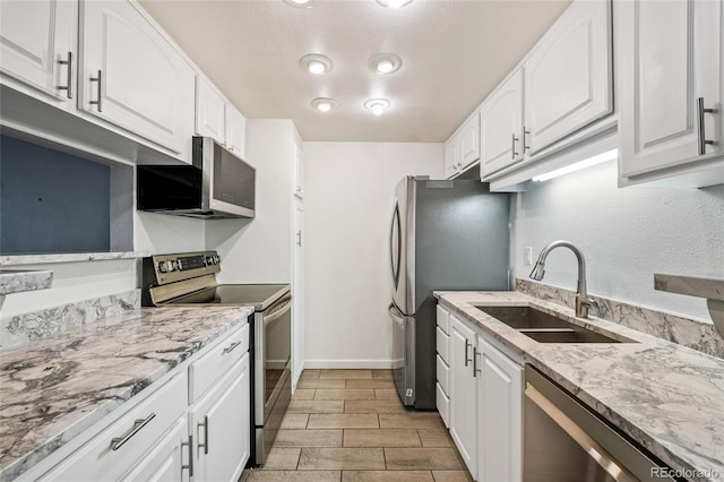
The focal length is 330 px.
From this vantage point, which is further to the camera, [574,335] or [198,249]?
[198,249]

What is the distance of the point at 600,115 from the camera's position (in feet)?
3.88

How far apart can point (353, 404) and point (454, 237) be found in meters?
1.52

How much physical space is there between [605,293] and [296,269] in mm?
2175

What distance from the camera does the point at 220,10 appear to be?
1.43 m

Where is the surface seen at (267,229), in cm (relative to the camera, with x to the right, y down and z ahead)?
(-76, -10, 268)

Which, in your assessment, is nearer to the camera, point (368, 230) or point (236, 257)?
point (236, 257)

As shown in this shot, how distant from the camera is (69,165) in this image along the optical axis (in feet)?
5.02

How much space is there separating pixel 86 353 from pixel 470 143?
8.44ft

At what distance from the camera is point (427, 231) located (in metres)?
2.40

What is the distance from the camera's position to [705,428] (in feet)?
2.18

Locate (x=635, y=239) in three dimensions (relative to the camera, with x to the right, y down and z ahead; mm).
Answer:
(1162, -7, 1407)

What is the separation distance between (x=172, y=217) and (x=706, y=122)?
254 cm

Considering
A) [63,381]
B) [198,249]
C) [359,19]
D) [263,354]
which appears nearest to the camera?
[63,381]

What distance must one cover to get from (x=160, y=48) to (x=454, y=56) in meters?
1.44

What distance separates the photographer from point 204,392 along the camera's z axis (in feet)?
4.20

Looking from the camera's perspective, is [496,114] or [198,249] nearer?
[496,114]

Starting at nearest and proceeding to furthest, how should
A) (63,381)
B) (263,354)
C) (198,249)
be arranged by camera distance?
1. (63,381)
2. (263,354)
3. (198,249)

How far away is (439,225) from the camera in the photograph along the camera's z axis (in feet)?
7.89

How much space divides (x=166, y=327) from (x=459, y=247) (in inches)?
73.5

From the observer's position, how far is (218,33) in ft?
5.22

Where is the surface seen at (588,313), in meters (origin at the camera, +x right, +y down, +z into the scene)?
(1.10, 0.35, 1.60)

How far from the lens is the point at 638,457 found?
27.0 inches
